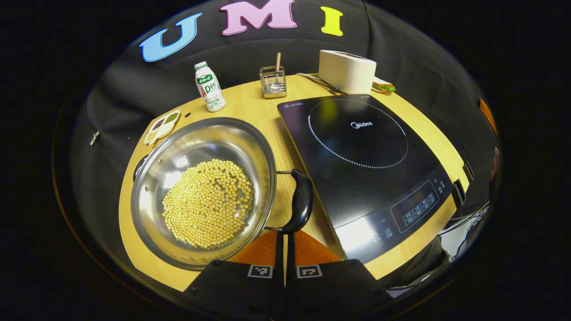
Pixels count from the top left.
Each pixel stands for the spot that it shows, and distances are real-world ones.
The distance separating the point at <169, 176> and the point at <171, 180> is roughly 11 mm.
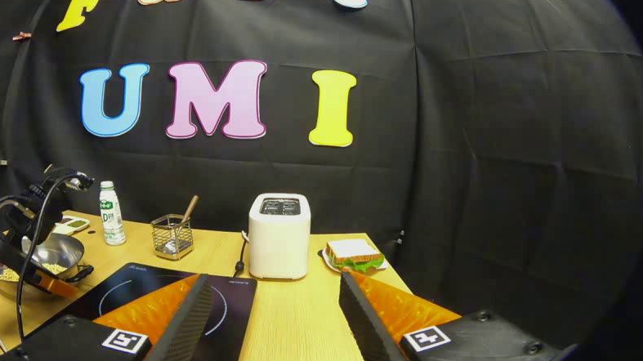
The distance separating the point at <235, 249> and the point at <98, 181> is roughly 663 mm.
